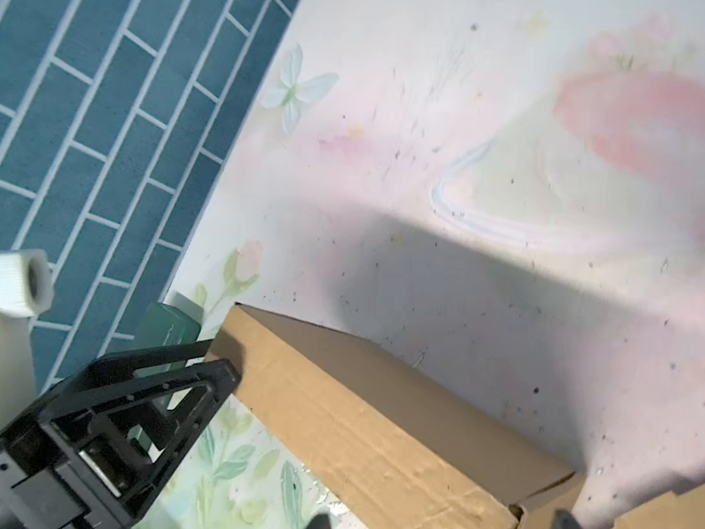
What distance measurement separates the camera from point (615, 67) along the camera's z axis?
31.8cm

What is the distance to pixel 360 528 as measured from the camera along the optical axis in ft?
1.121

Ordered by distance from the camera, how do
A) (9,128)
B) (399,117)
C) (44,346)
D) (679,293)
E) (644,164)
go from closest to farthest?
(679,293) < (644,164) < (399,117) < (9,128) < (44,346)

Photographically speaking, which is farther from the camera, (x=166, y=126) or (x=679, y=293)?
(x=166, y=126)

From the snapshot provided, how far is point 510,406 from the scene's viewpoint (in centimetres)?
29.6

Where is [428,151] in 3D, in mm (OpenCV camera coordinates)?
(75, -99, 407)

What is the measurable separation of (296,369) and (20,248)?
438 millimetres

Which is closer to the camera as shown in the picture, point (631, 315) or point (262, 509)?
point (631, 315)

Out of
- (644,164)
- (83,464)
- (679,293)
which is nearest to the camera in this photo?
(83,464)

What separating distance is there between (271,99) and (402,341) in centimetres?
35.6

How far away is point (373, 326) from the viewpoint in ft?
1.276

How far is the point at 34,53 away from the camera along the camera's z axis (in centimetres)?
49.6

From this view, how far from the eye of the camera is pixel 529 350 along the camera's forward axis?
0.981 ft

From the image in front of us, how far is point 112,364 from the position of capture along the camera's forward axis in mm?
297

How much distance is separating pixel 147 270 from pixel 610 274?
568 mm

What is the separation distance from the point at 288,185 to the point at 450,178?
20.3 centimetres

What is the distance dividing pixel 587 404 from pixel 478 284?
0.386ft

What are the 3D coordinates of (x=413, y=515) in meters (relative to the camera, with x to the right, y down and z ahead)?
(0.025, 0.095, 0.168)

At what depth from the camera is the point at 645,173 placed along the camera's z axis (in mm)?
283

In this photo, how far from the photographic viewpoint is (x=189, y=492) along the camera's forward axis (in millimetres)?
468

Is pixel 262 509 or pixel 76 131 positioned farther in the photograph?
pixel 76 131

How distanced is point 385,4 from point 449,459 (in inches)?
18.88

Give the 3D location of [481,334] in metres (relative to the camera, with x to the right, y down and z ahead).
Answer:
(0.103, 0.052, 0.325)
